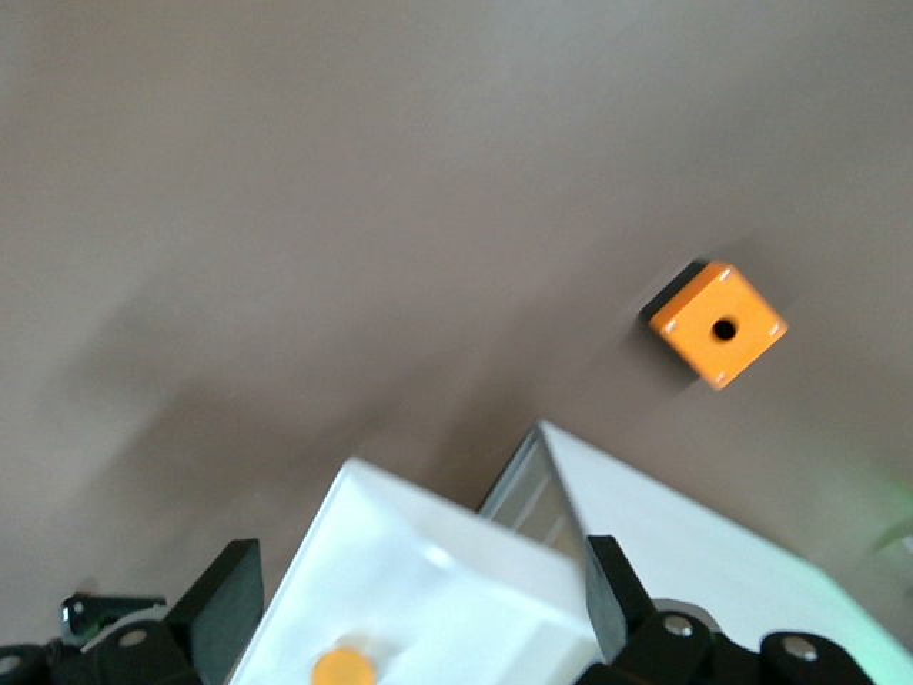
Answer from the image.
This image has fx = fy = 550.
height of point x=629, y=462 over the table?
~0.0 cm
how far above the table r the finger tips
~35.8 cm
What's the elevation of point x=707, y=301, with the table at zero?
~6.2 cm
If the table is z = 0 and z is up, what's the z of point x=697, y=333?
~6.2 cm
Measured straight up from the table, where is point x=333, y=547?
~22.5 cm
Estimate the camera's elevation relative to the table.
~49.9 cm
